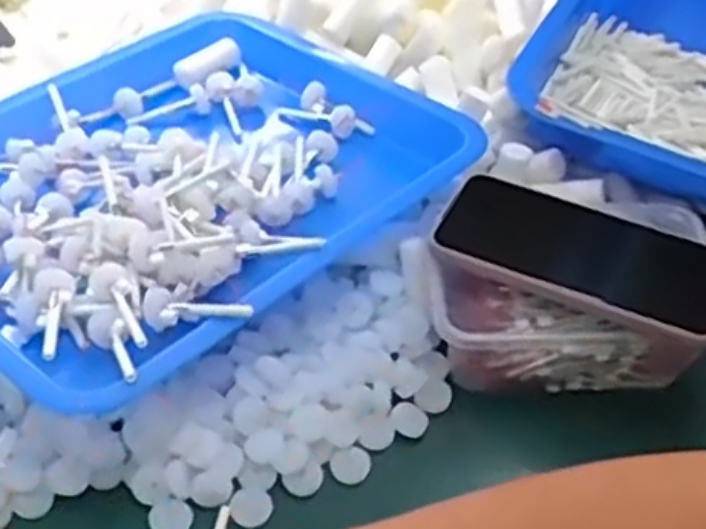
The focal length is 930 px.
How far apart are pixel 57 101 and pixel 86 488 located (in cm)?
26.7

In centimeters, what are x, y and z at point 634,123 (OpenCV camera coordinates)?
(18.9, -9.2, 64.2)

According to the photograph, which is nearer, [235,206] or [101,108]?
[235,206]

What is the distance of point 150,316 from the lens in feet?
1.557

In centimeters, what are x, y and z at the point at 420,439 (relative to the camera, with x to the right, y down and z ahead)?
(3.7, 9.7, 50.7)

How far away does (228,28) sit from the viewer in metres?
0.696

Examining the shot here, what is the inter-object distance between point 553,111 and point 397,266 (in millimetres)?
148

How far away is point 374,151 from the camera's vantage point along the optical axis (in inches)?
25.41

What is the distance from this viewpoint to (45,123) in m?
0.607

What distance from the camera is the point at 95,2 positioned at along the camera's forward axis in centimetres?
73.1

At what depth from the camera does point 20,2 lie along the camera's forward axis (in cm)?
72.4

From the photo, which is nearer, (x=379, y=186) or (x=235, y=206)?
(x=235, y=206)

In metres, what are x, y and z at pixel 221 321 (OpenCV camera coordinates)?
(-0.066, 0.029, 0.460)

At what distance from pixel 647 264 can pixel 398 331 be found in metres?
0.154

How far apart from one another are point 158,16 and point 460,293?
0.339 m

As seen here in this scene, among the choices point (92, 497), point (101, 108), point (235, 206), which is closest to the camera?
point (92, 497)

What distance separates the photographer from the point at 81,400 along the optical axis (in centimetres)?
42.6

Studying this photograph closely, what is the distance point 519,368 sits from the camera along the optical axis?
52.3cm

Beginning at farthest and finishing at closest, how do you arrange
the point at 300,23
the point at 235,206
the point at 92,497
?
the point at 300,23 > the point at 235,206 > the point at 92,497

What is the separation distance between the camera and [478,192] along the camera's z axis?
0.571 metres

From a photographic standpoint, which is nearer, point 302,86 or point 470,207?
point 470,207

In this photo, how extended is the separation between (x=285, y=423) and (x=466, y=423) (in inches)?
4.17

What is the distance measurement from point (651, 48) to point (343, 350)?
0.371 meters
